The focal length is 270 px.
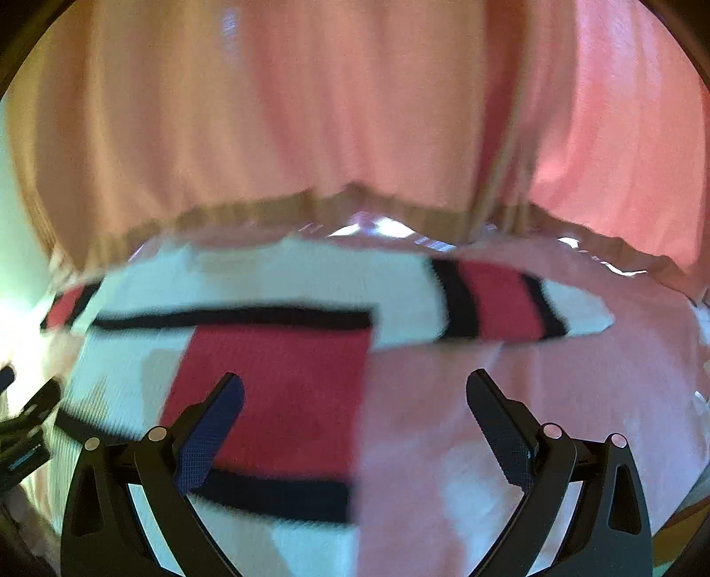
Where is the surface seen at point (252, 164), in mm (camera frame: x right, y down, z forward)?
(-169, -220, 401)

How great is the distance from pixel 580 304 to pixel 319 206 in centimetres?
48.0

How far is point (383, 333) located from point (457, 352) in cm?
9.1

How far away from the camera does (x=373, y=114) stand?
1.079 feet

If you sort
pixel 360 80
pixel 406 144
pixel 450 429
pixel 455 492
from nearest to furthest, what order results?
1. pixel 455 492
2. pixel 450 429
3. pixel 360 80
4. pixel 406 144

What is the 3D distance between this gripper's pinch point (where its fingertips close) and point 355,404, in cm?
13.9

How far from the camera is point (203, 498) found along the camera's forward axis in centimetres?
16.7

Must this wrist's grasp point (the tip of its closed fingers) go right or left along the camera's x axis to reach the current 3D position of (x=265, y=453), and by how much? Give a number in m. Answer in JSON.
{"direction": "left", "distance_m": 0.080}

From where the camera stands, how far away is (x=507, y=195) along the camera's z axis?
416 millimetres

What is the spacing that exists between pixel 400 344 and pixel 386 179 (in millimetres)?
259

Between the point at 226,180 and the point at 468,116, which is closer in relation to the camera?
the point at 468,116

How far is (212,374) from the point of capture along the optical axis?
271 millimetres

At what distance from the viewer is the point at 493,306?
0.338 m

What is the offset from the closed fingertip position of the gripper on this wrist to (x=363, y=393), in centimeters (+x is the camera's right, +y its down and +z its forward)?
(0.9, 6.0, 13.4)

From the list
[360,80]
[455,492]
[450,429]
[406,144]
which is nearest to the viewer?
[455,492]

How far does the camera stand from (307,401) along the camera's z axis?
0.252 m

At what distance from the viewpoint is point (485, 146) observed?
0.343m

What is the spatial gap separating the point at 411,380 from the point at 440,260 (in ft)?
0.681

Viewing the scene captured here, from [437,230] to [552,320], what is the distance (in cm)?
23.8

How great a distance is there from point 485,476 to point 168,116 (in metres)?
0.653

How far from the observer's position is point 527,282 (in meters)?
0.372

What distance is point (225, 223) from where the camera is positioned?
482 millimetres

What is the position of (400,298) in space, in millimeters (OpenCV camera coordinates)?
(62, 3, 359)

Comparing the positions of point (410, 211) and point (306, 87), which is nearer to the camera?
point (306, 87)

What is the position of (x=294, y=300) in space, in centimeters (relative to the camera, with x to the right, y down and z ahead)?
(-7.8, 0.6, 36.2)

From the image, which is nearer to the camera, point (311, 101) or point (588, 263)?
point (311, 101)

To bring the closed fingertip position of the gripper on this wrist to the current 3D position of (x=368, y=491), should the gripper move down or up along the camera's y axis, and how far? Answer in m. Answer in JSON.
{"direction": "down", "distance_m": 0.130}
